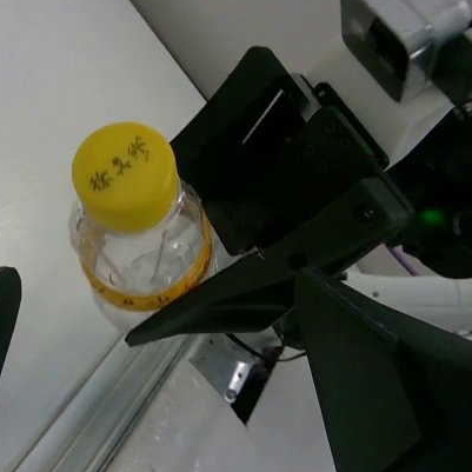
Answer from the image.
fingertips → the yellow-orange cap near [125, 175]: 1.4 in.
